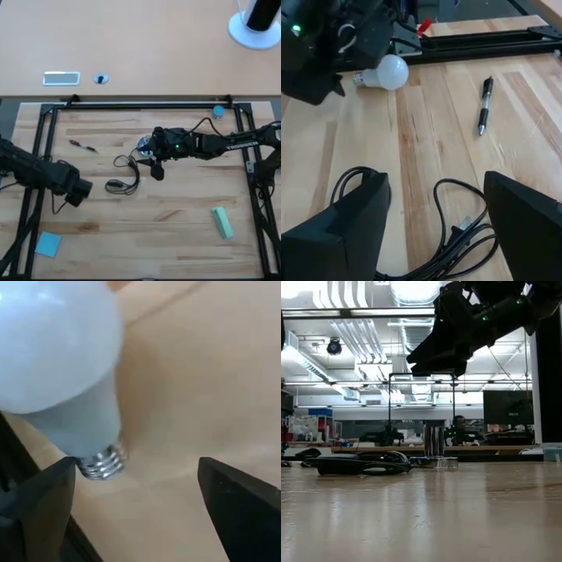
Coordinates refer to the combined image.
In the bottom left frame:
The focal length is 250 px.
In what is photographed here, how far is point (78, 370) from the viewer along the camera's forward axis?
0.065 m

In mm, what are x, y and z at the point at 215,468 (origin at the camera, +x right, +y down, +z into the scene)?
(27, 17, 94)

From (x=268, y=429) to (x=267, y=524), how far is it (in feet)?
0.181

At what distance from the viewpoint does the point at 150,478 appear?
13.8 centimetres

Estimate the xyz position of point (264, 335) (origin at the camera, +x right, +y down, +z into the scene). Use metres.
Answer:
(0.045, -0.032, 0.098)

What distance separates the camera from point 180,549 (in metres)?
0.158

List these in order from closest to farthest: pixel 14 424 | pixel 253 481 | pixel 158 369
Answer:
pixel 253 481 < pixel 158 369 < pixel 14 424

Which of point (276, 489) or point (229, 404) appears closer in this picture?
point (276, 489)

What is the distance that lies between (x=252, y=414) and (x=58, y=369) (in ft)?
0.279

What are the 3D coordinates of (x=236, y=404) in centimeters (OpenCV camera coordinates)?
(4.0, -0.7, 11.2)

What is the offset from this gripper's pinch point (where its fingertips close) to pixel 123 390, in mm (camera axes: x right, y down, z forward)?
(-7, -35, 9)

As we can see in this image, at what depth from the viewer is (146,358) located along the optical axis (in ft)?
0.363

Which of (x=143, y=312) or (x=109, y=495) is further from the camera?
(x=109, y=495)

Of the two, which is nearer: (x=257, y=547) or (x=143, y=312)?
(x=257, y=547)

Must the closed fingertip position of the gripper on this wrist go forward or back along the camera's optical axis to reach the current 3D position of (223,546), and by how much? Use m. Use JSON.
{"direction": "back", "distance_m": 0.021}

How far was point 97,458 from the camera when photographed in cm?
10.8

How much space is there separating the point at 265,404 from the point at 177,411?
35 millimetres

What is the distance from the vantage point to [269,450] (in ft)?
0.387

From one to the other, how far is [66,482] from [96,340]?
5.0 centimetres

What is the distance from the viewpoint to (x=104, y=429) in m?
0.093

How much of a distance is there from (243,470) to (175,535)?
6.1 cm

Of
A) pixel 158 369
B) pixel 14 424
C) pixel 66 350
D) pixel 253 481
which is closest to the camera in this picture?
pixel 66 350

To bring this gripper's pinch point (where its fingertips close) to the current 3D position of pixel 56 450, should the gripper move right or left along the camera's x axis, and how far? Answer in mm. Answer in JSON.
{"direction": "left", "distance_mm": 48}

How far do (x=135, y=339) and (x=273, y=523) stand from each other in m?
0.081

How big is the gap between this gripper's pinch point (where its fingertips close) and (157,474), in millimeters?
30

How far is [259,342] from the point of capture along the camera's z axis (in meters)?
0.100

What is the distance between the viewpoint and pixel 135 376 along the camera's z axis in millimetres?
115
